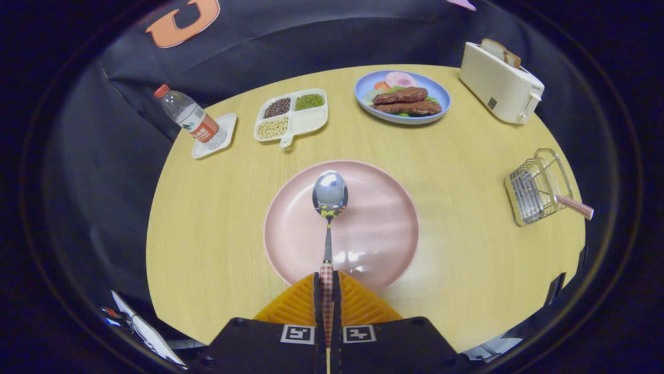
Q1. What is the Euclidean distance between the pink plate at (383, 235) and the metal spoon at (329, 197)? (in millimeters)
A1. ~106 millimeters

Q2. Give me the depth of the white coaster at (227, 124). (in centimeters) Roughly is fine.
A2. ~42 centimeters

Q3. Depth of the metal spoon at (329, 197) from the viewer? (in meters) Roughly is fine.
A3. ~0.20 meters

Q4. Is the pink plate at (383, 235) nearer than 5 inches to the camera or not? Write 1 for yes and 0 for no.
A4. 0

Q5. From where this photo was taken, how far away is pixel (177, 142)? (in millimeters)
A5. ~481 millimeters

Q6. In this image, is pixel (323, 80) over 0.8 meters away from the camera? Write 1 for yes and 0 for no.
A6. 0

